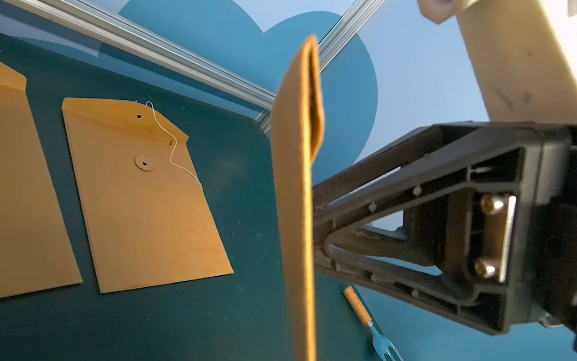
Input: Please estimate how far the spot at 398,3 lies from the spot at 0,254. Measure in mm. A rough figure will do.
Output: 746
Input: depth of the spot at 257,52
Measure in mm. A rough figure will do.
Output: 638
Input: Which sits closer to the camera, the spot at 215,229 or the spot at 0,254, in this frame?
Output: spot at 0,254
